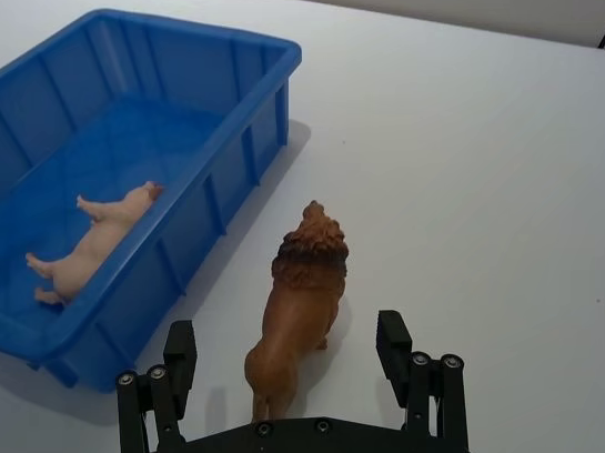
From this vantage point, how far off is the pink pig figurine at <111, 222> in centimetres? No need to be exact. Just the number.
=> 24
